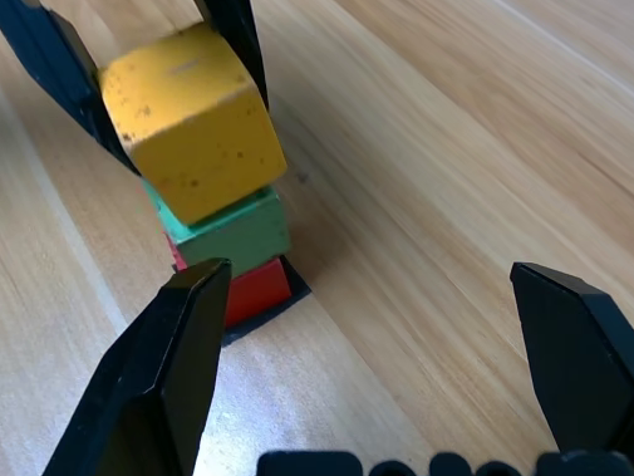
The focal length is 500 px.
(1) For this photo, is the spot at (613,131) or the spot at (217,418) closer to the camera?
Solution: spot at (217,418)
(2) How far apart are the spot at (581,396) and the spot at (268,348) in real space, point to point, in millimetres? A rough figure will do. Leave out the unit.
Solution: 157
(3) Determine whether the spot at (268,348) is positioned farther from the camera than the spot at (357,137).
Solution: no
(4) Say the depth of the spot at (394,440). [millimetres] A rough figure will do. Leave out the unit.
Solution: 204
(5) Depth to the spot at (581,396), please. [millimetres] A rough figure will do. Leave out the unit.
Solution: 92
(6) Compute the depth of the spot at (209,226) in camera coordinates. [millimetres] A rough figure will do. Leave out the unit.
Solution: 173
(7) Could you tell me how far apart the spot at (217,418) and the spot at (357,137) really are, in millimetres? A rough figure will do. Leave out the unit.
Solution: 170
